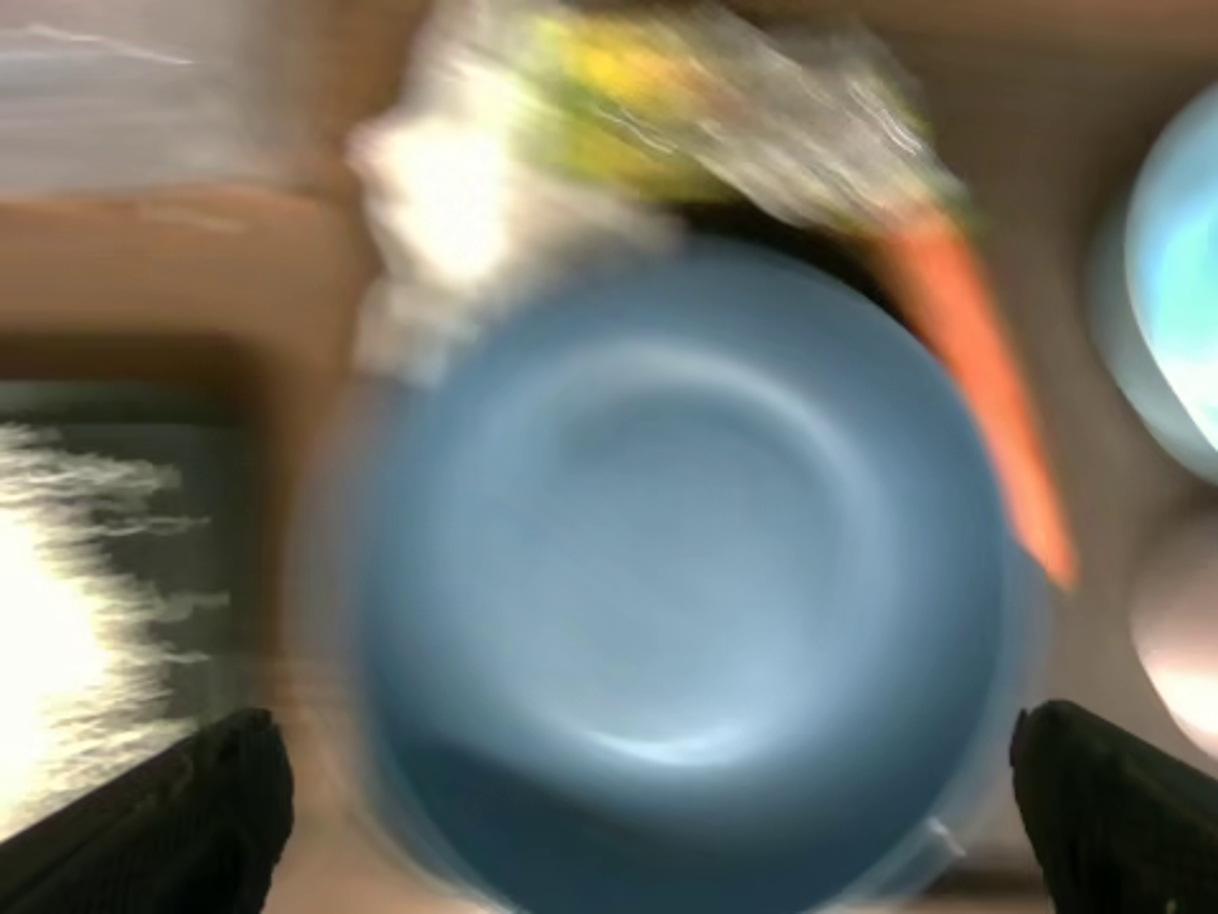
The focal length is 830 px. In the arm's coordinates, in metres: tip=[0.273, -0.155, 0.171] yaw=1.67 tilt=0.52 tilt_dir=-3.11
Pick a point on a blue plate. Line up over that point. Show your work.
Blue plate: pixel (686, 648)
Spot straight below the gripper: (620, 594)
Offset right in the picture ~ 0.022 m
Offset up in the picture ~ -0.018 m
Picture right, in the arm's axes = (cos(yaw), sin(yaw)) = (cos(1.67), sin(1.67)) = (-0.099, 0.995)
Picture up, in the arm's axes = (-sin(yaw), cos(yaw)) = (-0.995, -0.099)
Move = offset right * picture right + offset up * picture up = 0.022 * (-0.099, 0.995) + (-0.018) * (-0.995, -0.099) = (0.016, 0.024) m
Goal = tip + move = (0.273, -0.155) + (0.016, 0.024) = (0.289, -0.131) m
Length of the move = sqrt(0.016**2 + 0.024**2) = 0.029 m
Lined up already (within 0.02 m)? 0.029 >= 0.02, so no
